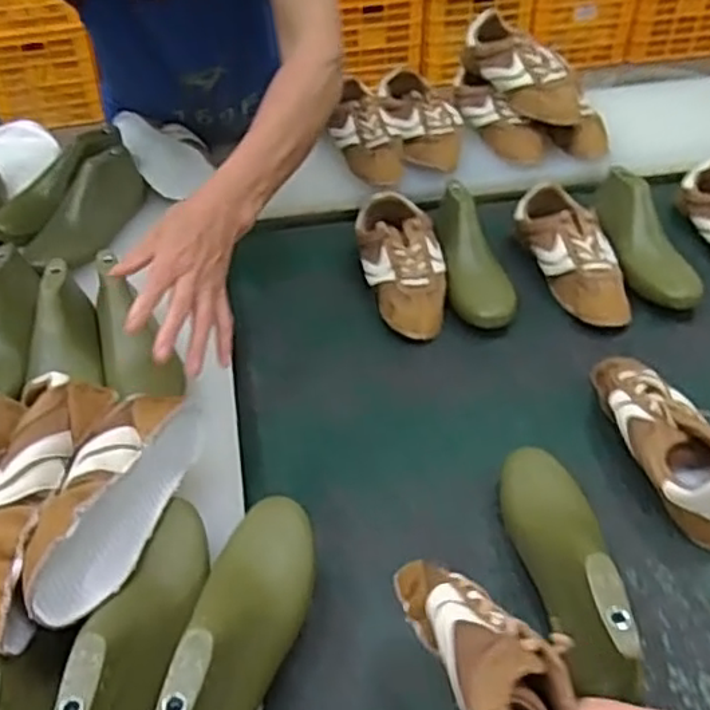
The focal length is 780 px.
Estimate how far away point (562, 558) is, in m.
0.620
